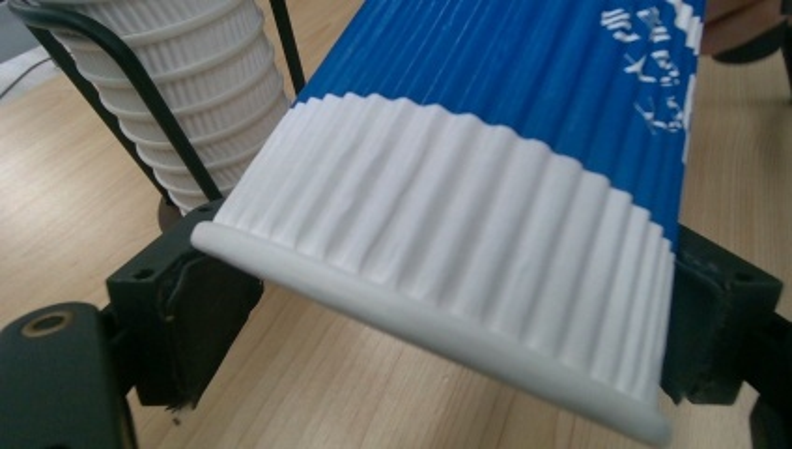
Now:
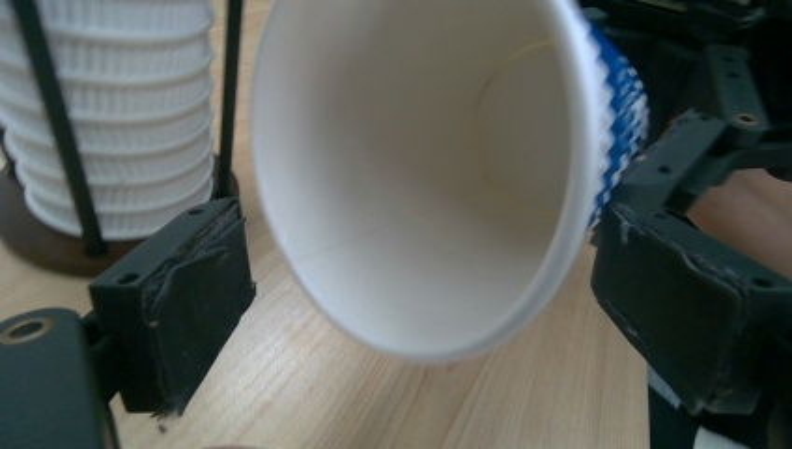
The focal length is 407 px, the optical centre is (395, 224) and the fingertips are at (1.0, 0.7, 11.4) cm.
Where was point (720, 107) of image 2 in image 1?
out of view
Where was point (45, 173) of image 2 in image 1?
[174, 169]
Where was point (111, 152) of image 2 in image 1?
[214, 134]
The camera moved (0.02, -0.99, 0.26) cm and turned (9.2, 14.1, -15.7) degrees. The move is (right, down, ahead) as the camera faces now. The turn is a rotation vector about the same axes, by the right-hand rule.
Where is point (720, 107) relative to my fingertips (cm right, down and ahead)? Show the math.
Same point in image 1: out of view, so can't triangulate
Estimated depth ~ 11.4 cm
Right of the camera = (x - centre x) * depth / focal length = (720 - 395) * 11.4 / 407 = 9.1 cm
Down from the camera = (y - centre y) * depth / focal length = (107 - 224) * 11.4 / 407 = -3.3 cm
From the fingertips = (right, down, depth) - fingertips = (9.1, -3.3, 11.4) - (1.0, 0.7, 11.4) = (8.1, -4.0, 0.0) cm
If I closed now, would that point be between the fingertips? no
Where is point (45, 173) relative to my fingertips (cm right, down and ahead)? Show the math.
Same point in image 1: (174, 169)
Lens distortion: small
Corrected for the turn = (174, 169) rotated by (-9.2, -14.1, 15.7) degrees = (49, 148)
Shift in y = 148 - 173 = -25 px
Pixels from centre = 148 - 224 = -76 px
Depth = (focal length * move down - pixels from centre * move ahead) / shift = (407 * (-0.99) - (-76) * 0.26) / (-25) = (-402.93 - (-19.76)) / (-25) = -383.17 / (-25) = 15.3 cm
Right of the camera ~ -13.3 cm
Down from the camera ~ -2.0 cm
From the fingertips = (right, down, depth) - fingertips = (-13.3, -2.0, 15.3) - (1.0, 0.7, 11.4) = (-14.3, -2.7, 3.9) cm
If I closed now, would that point be between the fingertips? no
